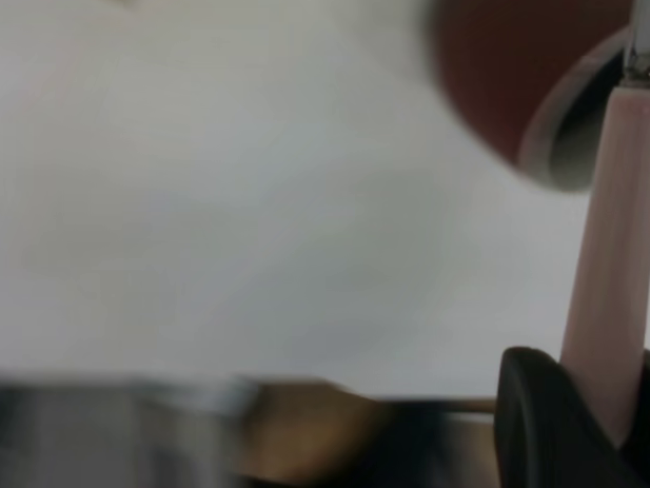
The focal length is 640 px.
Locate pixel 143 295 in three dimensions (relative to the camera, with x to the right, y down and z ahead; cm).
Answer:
(-10.3, 3.0, 37.0)

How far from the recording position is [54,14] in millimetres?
244

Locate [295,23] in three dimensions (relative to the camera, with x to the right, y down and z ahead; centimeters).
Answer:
(-1.3, -9.5, 28.0)

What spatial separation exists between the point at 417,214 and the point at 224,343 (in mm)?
153

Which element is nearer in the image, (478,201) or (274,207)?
(274,207)

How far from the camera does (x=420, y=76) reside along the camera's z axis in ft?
1.065

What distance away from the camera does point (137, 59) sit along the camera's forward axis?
26.7 cm

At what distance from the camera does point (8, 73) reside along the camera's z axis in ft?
0.831

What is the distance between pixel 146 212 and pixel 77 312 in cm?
8.0

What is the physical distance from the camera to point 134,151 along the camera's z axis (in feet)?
0.977

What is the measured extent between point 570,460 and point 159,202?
269 mm

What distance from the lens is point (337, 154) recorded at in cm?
34.3

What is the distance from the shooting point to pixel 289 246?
0.383m

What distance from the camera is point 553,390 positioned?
0.105 m

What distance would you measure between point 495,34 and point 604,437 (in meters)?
0.232

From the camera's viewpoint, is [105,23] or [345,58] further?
[345,58]

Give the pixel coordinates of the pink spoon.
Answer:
(612,252)

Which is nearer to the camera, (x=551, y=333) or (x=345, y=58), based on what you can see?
(x=345, y=58)
